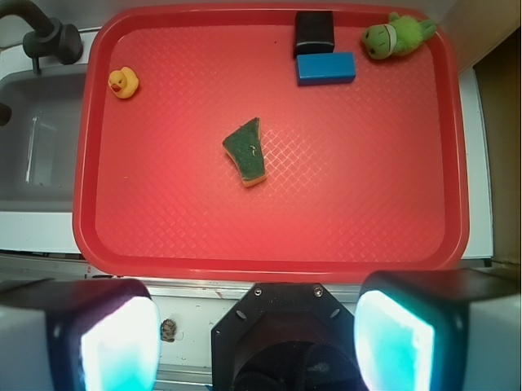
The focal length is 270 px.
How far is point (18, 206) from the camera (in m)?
0.301
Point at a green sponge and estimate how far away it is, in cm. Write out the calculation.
Pixel: (248, 151)
Endpoints: (239, 128), (265, 178)
Span in pixels = sqrt((265 - 239)^2 + (178 - 128)^2) = 56 px
Real span: about 5.4 cm
Depth = focal length * real span / span in pixels = 270 * 5.4 / 56 = 26.0 cm
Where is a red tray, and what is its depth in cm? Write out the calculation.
Pixel: (270, 252)
Endpoints: (79, 143), (463, 143)
Span in pixels = 463 - 79 = 384 px
Real span: about 41.0 cm
Depth = focal length * real span / span in pixels = 270 * 41.0 / 384 = 28.8 cm
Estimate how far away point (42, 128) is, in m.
0.309
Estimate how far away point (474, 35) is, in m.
0.236
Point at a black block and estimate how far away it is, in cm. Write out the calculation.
Pixel: (314, 32)
Endpoints: (295, 34), (333, 34)
Span in pixels = 333 - 295 = 38 px
Real span: about 4.0 cm
Depth = focal length * real span / span in pixels = 270 * 4.0 / 38 = 28.4 cm
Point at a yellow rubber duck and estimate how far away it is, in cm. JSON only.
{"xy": [122, 81], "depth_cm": 28.3}
